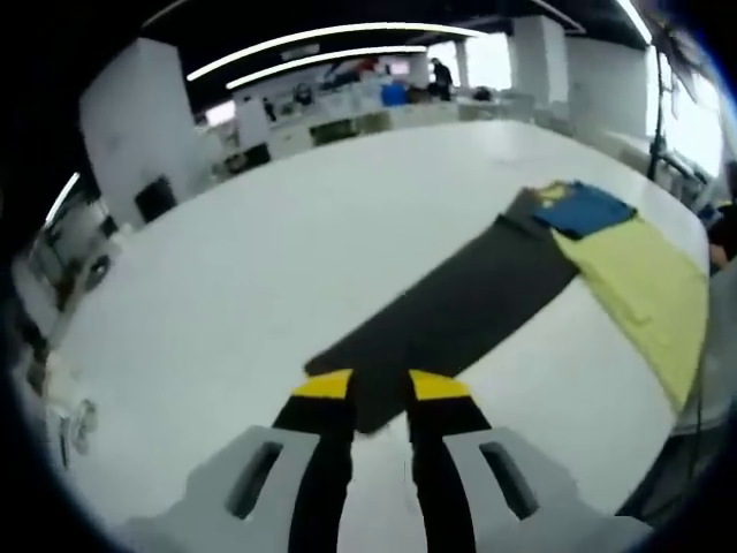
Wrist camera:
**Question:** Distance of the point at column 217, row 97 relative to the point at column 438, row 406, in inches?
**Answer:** About 291.1 inches apart.

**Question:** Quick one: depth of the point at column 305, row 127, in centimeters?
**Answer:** About 188.5 centimeters.

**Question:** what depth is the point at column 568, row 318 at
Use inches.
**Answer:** I'd say 7.5 inches.

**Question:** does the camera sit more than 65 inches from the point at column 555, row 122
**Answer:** Yes.

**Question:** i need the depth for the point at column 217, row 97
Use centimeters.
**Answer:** Roughly 412.2 centimeters from the viewpoint.

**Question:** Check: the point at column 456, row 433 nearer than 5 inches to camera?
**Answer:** Yes.

